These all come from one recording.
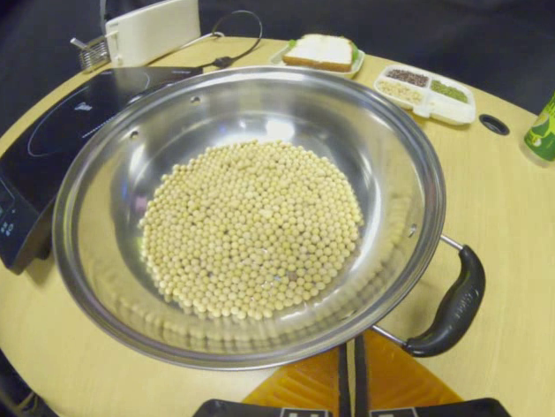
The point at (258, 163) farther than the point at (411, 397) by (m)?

0.172m

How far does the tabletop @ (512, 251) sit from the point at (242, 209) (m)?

0.250m

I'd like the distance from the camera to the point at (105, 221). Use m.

0.199m

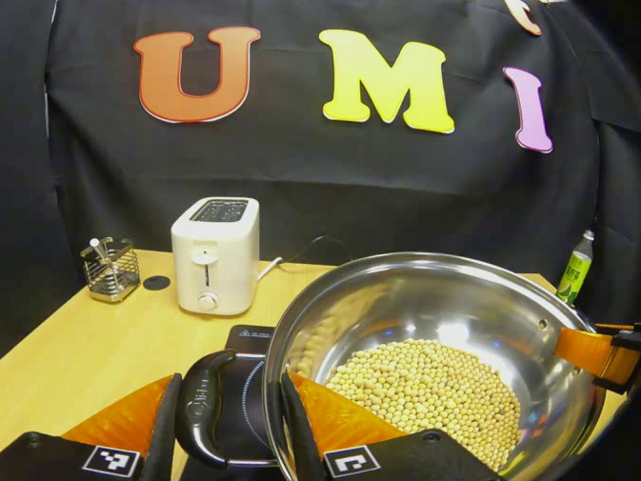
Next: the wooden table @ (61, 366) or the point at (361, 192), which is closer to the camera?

the wooden table @ (61, 366)

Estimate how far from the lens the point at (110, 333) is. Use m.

0.340m

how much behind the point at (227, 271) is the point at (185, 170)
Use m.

0.213m

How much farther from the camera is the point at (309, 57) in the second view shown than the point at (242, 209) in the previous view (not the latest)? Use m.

0.386m

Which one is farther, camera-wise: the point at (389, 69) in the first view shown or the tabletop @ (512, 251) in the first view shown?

the point at (389, 69) in the first view shown

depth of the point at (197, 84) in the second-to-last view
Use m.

0.232m

